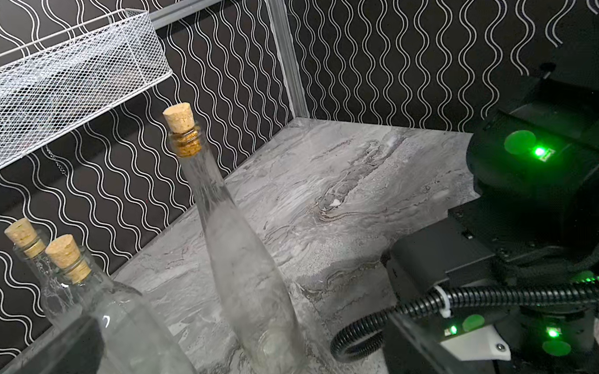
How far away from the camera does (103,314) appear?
0.255 m

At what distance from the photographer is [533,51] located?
0.606 meters

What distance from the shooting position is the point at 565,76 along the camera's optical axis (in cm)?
21.1

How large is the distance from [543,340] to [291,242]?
357mm

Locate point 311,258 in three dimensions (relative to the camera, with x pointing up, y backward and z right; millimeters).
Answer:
(-112, -527, 15)

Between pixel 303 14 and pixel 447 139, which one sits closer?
pixel 447 139

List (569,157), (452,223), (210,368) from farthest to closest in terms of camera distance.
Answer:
(210,368) → (452,223) → (569,157)

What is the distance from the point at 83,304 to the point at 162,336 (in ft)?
0.302

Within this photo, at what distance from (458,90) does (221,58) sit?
55.8 cm

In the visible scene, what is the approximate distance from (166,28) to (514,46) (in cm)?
69.0

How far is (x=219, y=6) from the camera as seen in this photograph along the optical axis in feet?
2.307

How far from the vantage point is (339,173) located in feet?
2.284

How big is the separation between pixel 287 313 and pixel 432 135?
553mm

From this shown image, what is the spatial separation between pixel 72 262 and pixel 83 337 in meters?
0.195

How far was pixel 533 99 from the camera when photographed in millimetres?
223

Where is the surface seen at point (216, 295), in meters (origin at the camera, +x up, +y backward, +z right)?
(-0.172, -0.502, -0.144)

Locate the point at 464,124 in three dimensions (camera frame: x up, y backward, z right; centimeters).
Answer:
(13.8, -75.6, 36.6)

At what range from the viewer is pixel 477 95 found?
702 mm

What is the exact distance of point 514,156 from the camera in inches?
8.59

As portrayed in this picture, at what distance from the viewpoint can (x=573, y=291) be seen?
0.759 ft

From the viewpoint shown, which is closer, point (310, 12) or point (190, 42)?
point (190, 42)

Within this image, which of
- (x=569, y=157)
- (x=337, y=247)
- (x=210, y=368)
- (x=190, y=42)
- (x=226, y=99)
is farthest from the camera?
(x=226, y=99)

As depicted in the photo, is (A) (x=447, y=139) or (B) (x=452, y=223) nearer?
(B) (x=452, y=223)
